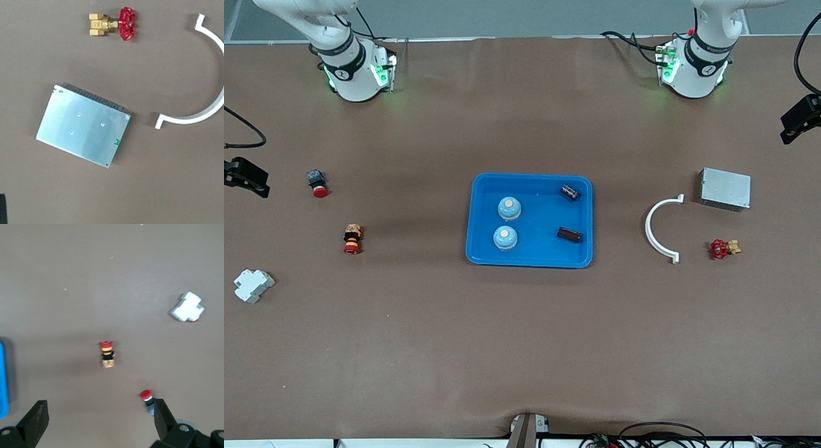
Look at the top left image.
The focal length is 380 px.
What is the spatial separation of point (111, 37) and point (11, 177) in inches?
12.14

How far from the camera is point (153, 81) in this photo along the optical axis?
2.033ft

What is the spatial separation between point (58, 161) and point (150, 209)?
18.3 cm

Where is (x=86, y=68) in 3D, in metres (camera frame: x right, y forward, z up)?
(-0.042, 0.628, 0.073)

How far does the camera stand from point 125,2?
59.1 centimetres

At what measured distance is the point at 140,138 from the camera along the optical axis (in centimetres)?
64.8

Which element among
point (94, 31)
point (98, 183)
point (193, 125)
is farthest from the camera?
point (98, 183)

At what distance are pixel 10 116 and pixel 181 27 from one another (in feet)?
1.08

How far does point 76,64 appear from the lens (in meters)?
0.63

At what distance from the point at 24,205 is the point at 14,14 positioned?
0.34 meters

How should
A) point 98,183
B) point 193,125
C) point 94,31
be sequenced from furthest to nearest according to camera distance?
1. point 98,183
2. point 193,125
3. point 94,31

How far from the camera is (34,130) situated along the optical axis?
0.67 meters

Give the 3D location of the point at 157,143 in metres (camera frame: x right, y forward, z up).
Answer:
(0.078, 0.647, -0.053)

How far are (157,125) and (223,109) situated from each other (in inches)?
4.57

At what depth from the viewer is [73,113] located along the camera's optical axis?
611 mm

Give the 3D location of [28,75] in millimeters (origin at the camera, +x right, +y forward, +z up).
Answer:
(-140, 642, 62)

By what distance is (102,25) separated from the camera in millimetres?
581

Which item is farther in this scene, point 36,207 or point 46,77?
point 36,207

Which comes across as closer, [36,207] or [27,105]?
[27,105]

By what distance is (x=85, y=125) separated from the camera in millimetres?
614

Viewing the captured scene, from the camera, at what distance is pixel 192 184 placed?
2.162ft

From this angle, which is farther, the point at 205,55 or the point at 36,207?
the point at 36,207

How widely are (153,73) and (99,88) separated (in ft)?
0.31
